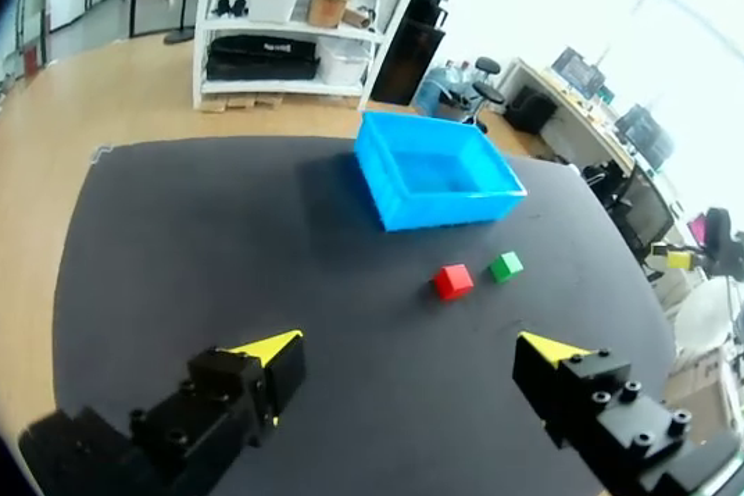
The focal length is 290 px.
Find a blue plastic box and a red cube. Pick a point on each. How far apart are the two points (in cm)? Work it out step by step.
Blue plastic box: at (433, 171), depth: about 47.5 cm
Red cube: at (453, 279), depth: about 32.4 cm
Offset across the image: about 15.3 cm
Depth offset = 47.5 - 32.4 = 15.1 cm
Total distance = sqrt(offset across the image^2 + depth offset^2) = sqrt(15.3^2 + 15.1^2) = 21.5 cm
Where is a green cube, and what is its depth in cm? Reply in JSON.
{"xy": [508, 264], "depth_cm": 37.5}
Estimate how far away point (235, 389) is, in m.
0.061
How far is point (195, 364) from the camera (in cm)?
6.2
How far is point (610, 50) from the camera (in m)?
2.187
